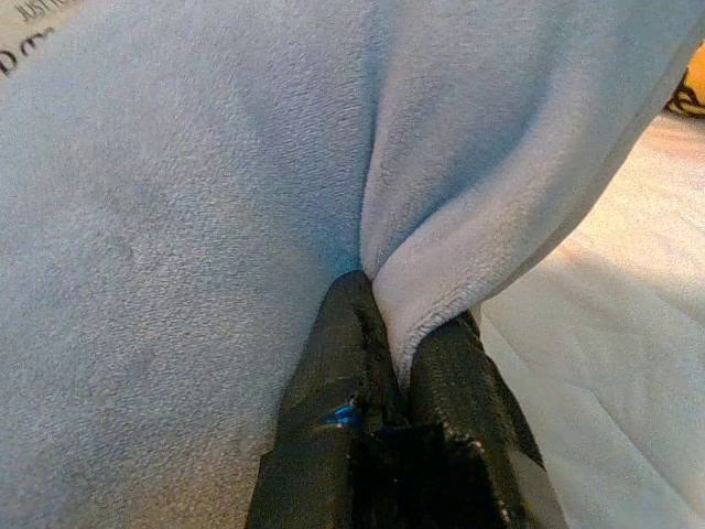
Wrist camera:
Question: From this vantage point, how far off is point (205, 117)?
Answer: 9.0 cm

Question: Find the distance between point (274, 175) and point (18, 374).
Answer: 5.6 cm

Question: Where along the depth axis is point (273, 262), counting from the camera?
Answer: 9.0 cm

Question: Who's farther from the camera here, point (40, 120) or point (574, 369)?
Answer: point (574, 369)

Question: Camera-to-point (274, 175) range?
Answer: 9.2 cm

